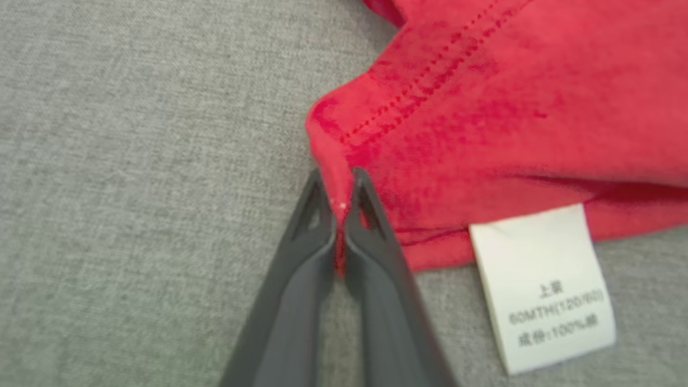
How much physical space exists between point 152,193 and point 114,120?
2.5 centimetres

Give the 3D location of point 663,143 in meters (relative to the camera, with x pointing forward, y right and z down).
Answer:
(0.090, 0.071, -0.011)

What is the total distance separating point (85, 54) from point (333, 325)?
103mm

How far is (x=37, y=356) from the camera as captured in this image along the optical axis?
0.08 metres

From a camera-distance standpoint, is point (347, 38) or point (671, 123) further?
point (347, 38)

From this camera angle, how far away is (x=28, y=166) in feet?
0.32

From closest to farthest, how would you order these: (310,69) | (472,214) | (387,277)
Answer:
1. (387,277)
2. (472,214)
3. (310,69)

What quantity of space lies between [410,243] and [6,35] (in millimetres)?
133

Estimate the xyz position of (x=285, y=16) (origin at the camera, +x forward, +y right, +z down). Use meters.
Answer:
(0.124, -0.018, -0.057)

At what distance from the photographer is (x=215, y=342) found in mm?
86

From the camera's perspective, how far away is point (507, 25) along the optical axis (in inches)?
4.01

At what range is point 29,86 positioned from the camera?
4.14 inches

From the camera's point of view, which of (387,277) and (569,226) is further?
(569,226)

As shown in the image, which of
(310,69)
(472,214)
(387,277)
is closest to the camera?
(387,277)

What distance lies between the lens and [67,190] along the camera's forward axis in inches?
3.73

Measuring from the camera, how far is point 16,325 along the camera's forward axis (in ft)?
0.27

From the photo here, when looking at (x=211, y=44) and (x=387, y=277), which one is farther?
(x=211, y=44)

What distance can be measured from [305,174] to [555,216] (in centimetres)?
6.0

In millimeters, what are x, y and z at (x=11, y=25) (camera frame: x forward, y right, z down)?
(114, -103, -52)

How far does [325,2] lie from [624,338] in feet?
0.41

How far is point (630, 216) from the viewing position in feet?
0.33

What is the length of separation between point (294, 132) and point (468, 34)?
5.2cm

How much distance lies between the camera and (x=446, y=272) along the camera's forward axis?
0.318 ft
